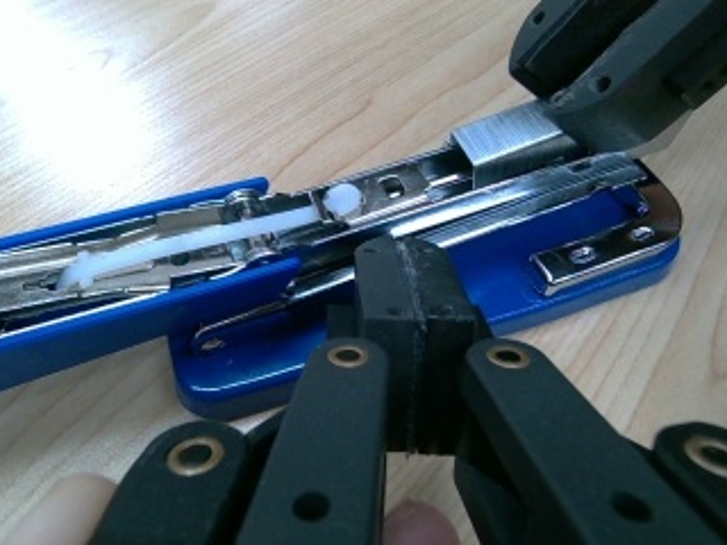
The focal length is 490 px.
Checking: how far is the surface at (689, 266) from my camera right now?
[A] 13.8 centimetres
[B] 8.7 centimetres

[A] 13.8 centimetres

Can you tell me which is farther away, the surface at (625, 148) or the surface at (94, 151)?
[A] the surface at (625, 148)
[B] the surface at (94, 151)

[B] the surface at (94, 151)

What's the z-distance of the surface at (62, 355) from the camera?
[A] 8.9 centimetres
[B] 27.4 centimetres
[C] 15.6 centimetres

[A] 8.9 centimetres

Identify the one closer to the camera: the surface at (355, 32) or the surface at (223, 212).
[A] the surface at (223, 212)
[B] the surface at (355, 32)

[A] the surface at (223, 212)

